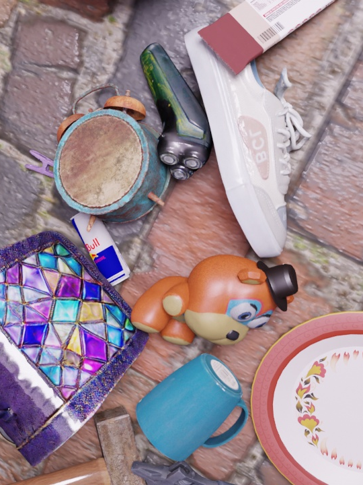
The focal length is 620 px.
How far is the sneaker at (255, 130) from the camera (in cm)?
61.0
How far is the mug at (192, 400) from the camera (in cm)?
70.5
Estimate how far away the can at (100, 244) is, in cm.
73.2
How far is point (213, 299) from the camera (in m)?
0.608
